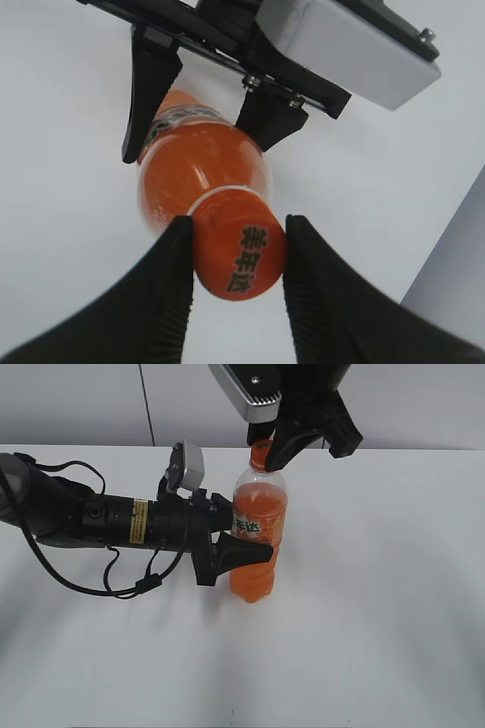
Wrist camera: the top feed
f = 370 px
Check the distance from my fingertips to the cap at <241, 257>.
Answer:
Roughly 0.5 inches.
